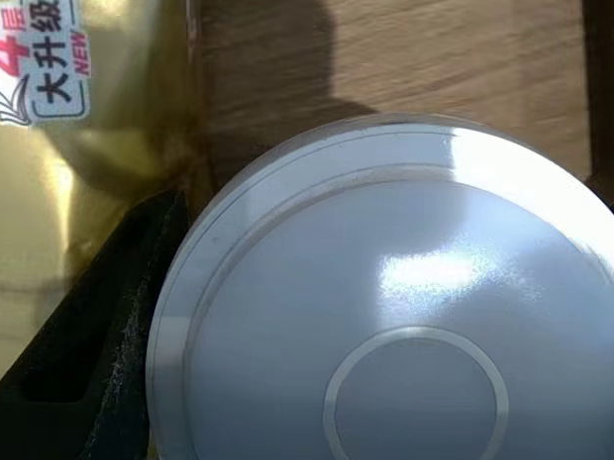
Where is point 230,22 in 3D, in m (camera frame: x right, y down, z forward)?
(-0.022, -0.060, 0.190)

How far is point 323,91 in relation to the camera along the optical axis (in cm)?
19.6

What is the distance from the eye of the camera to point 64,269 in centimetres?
14.1

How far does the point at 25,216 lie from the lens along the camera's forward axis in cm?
13.8

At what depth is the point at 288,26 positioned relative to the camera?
190 mm

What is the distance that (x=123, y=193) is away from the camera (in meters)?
0.146

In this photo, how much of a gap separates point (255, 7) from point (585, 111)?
108 mm

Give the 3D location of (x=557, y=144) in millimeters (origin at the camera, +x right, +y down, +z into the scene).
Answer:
(81, -28, 205)

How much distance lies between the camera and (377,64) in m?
0.194

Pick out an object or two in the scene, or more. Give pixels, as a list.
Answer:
- wooden drawer (424,3)

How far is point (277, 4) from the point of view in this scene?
0.188 metres

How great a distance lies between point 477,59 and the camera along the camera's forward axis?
7.69 inches
